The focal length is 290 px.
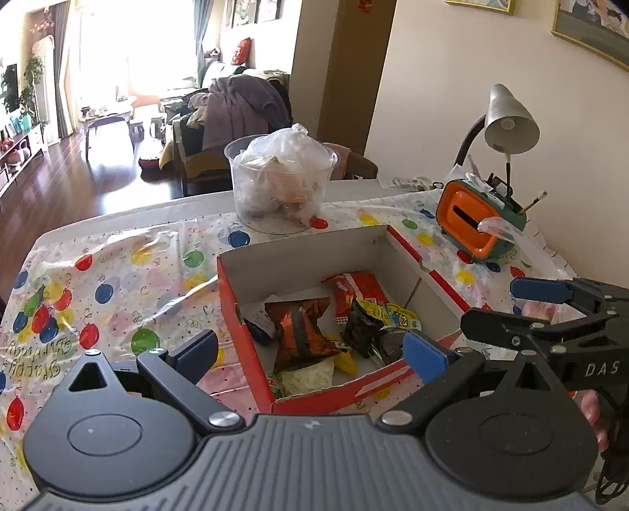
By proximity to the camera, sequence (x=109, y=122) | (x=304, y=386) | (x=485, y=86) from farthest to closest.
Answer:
(x=109, y=122) > (x=485, y=86) > (x=304, y=386)

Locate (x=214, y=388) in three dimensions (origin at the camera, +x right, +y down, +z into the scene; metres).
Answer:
(-0.123, 0.159, 0.333)

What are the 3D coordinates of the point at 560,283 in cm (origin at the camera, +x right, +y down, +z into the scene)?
(20.0, 1.7, 17.5)

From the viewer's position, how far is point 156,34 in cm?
283.7

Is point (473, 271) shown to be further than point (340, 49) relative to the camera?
No

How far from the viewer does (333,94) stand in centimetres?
211.3

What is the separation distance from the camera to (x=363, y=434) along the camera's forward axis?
0.181 ft

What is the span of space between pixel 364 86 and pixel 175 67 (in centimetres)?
308.7

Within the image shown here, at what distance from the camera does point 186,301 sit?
1.411ft

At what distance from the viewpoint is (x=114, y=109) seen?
2.497m

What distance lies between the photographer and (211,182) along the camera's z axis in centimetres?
205.2

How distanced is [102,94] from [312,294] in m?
4.654

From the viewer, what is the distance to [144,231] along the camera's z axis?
1.762 feet

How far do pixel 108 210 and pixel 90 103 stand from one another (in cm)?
265.1

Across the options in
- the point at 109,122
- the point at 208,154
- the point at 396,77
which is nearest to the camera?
the point at 396,77

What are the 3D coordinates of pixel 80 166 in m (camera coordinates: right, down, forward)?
(-2.639, -1.091, 2.447)

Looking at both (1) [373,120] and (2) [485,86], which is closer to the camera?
(2) [485,86]

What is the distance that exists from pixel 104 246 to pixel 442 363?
59.7 centimetres

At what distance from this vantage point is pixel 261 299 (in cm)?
45.1

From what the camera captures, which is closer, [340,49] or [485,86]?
[485,86]

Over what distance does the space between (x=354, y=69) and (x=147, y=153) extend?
2.022 meters

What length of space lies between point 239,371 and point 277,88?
2058 millimetres

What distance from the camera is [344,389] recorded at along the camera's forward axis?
26.2cm
